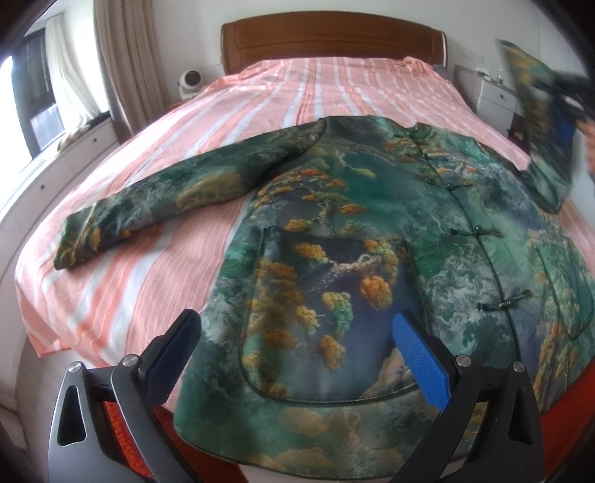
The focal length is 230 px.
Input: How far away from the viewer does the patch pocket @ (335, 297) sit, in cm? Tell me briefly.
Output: Close to 17.3 centimetres.
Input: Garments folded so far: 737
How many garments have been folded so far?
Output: 737 garments
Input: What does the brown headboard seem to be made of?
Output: Wood
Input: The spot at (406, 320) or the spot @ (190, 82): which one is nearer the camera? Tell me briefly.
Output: Going with the spot at (406, 320).
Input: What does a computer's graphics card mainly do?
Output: It processes and renders images to be shown on a display.
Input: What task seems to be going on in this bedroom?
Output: Laying out or folding clothing
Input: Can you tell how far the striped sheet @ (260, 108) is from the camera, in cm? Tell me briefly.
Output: 64.9 centimetres, roughly.
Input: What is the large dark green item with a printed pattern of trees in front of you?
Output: It is a long-sleeved jacket laid out flat.
